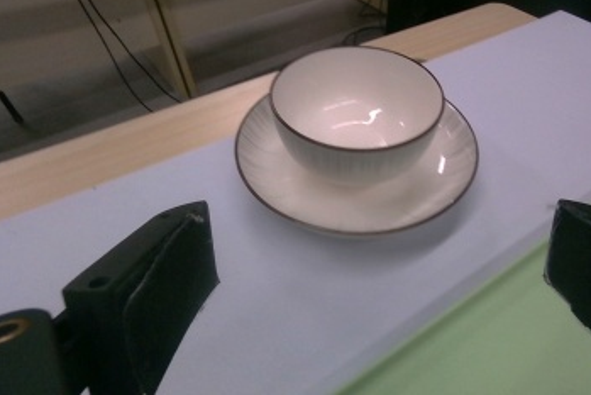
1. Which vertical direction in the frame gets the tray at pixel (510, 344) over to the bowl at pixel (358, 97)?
up
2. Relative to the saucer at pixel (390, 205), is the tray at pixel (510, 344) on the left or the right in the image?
right
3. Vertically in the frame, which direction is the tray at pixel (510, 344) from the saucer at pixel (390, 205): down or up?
down
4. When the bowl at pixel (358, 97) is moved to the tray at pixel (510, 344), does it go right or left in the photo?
right
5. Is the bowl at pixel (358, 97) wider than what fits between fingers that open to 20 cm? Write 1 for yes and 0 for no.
0
